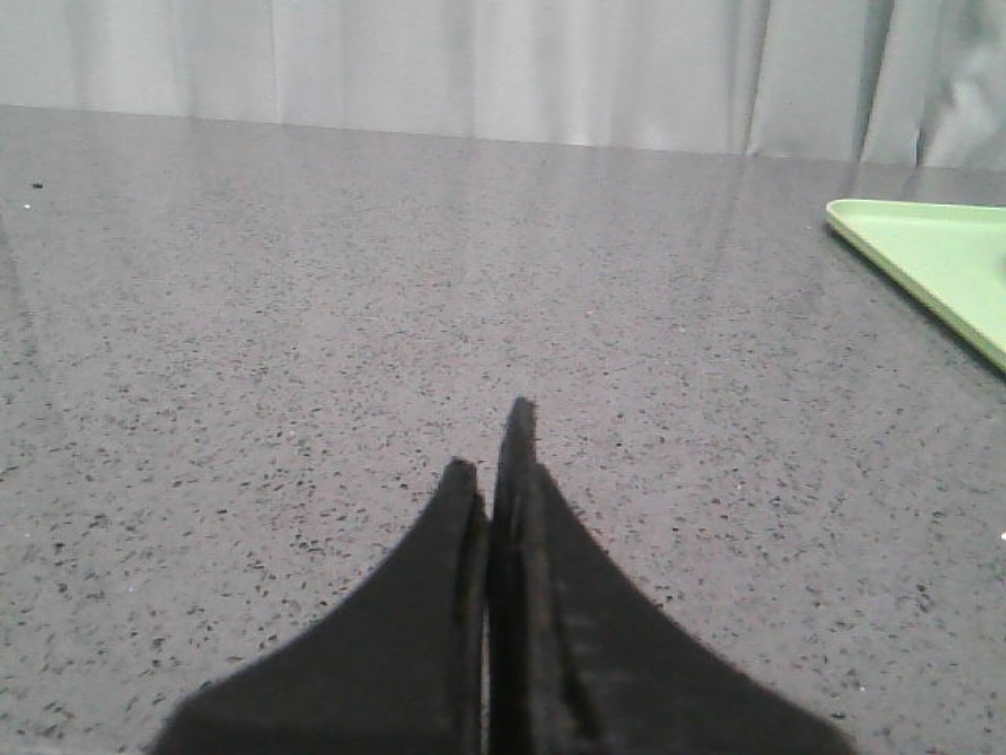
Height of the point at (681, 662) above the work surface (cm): 9.7
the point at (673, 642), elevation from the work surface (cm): 9.5
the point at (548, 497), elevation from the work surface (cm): 8.6
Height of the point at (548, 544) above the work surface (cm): 9.0
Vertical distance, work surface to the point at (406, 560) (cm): 8.9
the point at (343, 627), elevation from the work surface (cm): 9.5
